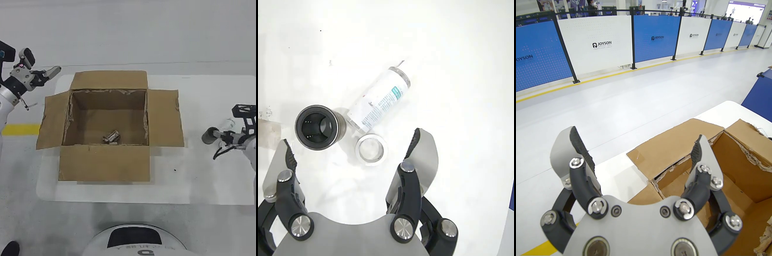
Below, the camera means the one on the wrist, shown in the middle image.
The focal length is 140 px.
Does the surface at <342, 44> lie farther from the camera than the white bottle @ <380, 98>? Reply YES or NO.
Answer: YES.
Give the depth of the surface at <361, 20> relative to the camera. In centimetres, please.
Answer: 21.7 centimetres.
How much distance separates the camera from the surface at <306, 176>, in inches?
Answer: 8.4 inches.
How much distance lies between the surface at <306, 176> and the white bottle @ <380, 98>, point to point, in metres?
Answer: 0.175 metres.
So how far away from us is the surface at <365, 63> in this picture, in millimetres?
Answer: 220 millimetres.
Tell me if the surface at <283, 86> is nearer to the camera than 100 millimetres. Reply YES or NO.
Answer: NO.
